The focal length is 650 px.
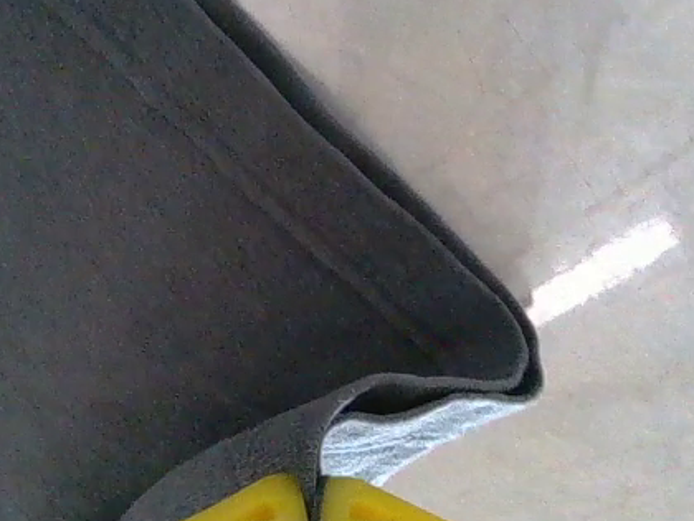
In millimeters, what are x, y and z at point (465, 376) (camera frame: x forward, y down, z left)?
(148, 26, -26)

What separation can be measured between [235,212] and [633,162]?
0.267 ft

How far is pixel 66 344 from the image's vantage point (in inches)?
6.73

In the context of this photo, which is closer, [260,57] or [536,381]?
[260,57]

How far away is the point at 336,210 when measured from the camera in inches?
5.47

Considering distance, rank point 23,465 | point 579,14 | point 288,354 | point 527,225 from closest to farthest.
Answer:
point 579,14 < point 527,225 < point 288,354 < point 23,465

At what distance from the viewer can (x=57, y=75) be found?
13.4 cm

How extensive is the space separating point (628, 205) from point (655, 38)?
3.2 cm

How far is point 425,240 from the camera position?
138mm

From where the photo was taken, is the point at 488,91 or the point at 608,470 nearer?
the point at 488,91

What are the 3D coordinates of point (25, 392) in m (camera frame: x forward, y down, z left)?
(0.183, 0.039, 0.094)

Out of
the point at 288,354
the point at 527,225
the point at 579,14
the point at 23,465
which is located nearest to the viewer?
the point at 579,14

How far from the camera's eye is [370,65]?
4.87 inches

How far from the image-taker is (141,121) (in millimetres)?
136

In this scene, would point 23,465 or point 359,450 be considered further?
point 23,465

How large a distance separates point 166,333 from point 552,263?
3.72 inches

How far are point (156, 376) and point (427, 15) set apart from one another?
0.370 feet

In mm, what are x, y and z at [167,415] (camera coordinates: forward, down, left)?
(177, 43, 50)

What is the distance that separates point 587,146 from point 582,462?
3.30 inches

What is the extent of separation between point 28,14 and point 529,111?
101mm

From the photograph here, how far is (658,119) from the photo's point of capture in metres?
0.121

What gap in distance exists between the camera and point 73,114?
13.8 cm

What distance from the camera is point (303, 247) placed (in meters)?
0.145
